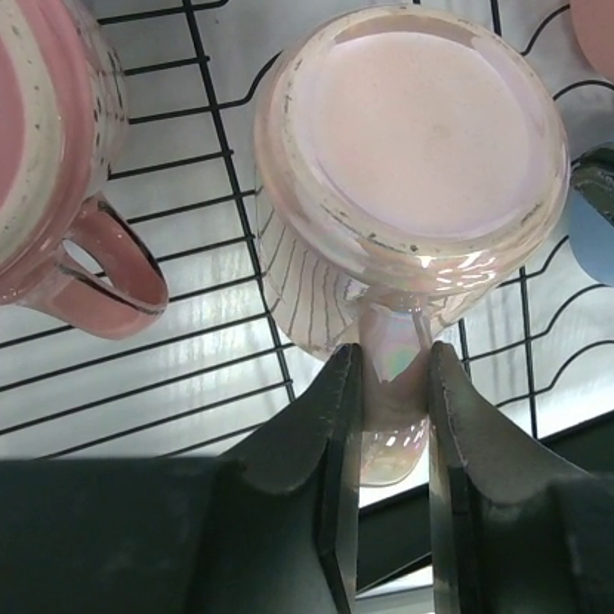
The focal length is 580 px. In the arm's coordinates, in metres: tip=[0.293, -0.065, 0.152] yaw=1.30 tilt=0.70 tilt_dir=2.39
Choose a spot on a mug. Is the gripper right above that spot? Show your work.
Mug: at (17, 76)
Going straight down, the gripper lands at: (394, 359)
Gap right in the image ≈ -0.074 m
Gap up in the image ≈ 0.068 m
Image right, in the arm's axes = (cos(yaw), sin(yaw)) = (cos(1.30), sin(1.30)) = (0.267, 0.964)
Image up, in the arm's axes = (-sin(yaw), cos(yaw)) = (-0.964, 0.267)
Move = gap right × image right + gap up × image up = -0.074 × (0.267, 0.964) + 0.068 × (-0.964, 0.267) = (-0.085, -0.053) m
Goal = tip + move = (0.293, -0.065) + (-0.085, -0.053) = (0.208, -0.118) m
Length of the move = √((-0.085)² + (-0.053)²) = 0.100 m
Lined up (within 0.02 m)? 0.100 ≥ 0.02, so no
